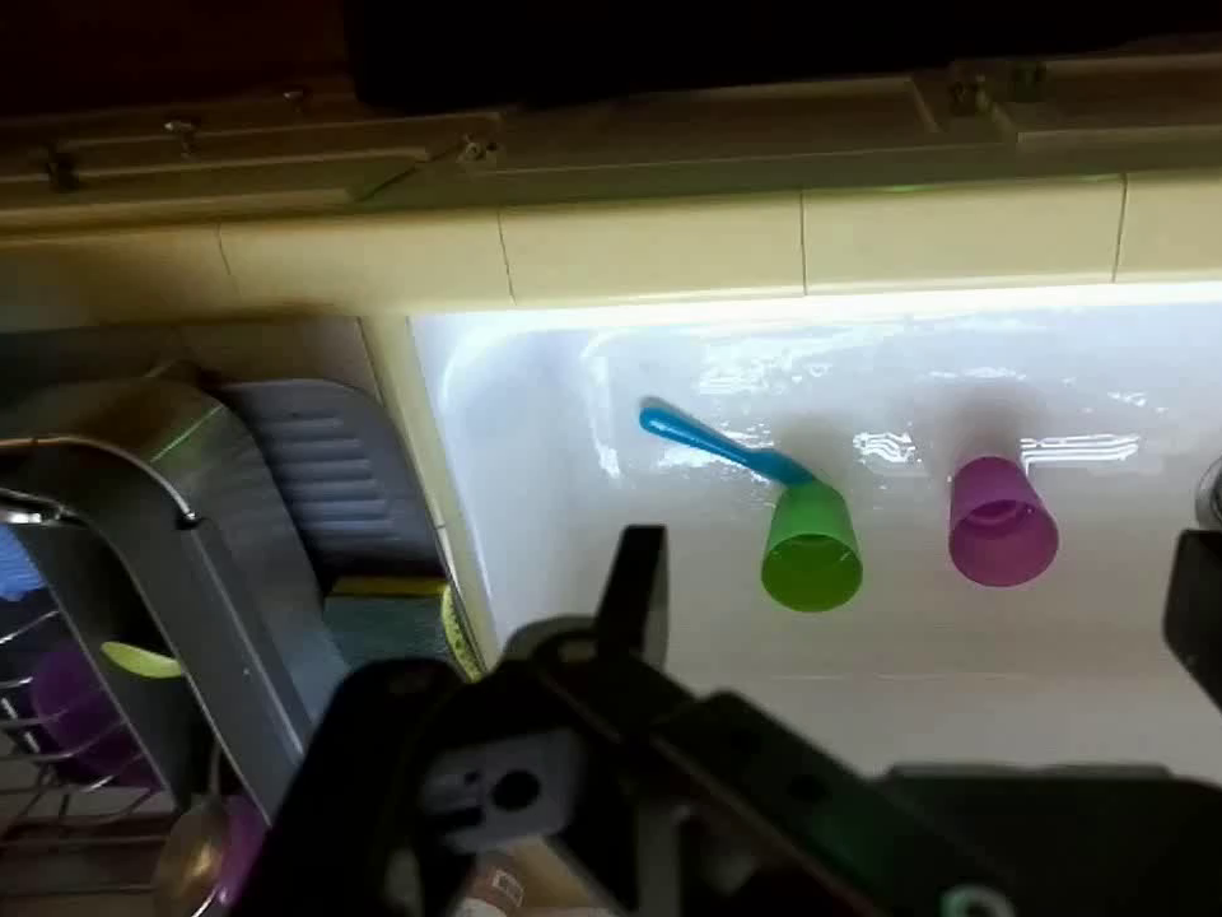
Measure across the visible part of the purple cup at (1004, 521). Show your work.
True span ≈ 6.9 cm
Endpoints: (950, 521), (1053, 521)
Span in pixels = 1053 - 950 = 103 px
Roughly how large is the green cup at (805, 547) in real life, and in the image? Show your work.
True span ≈ 10.0 cm
Endpoints: (790, 487), (821, 610)
Span in pixels = √((821 - 790)² + (610 - 487)²) = 127 px
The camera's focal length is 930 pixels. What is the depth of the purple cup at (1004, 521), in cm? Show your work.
Distance from the camera = focal length · true span / span in pixels = 930 · 6.9 / 103 = 62.3 cm
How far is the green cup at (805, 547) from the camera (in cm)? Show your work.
Distance from the camera = focal length · true span / span in pixels = 930 · 10.0 / 127 = 73.2 cm
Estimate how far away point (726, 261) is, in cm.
48.3
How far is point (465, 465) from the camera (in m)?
0.60
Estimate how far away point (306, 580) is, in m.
0.54
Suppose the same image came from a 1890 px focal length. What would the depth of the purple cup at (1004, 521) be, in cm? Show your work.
Distance from the camera = focal length · true span / span in pixels = 1890 · 6.9 / 103 = 126.6 cm
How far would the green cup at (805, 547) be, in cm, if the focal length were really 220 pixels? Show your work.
Distance from the camera = focal length · true span / span in pixels = 220 · 10.0 / 127 = 17.3 cm
